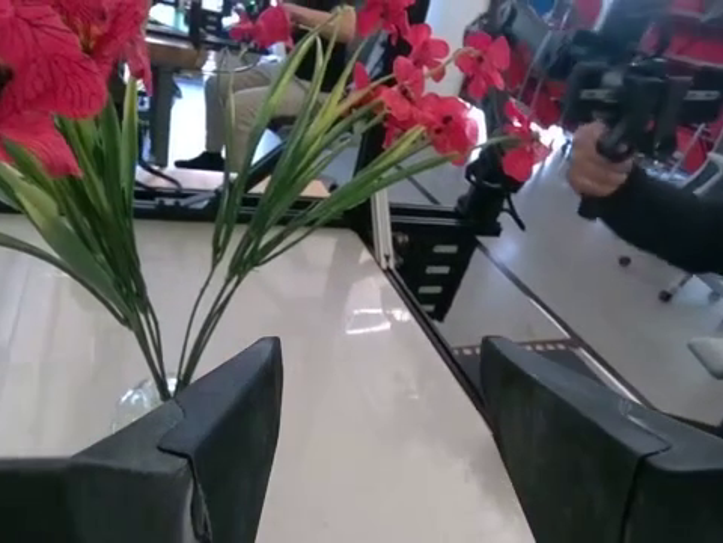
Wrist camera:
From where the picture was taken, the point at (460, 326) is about 237.7 centimetres away.
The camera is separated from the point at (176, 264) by 57.3 centimetres.
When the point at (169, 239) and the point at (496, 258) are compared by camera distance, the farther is the point at (496, 258).
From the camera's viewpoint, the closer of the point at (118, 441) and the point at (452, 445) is the point at (118, 441).
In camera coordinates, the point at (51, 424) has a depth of 35.4 centimetres.
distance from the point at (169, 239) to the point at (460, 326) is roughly 192.7 centimetres
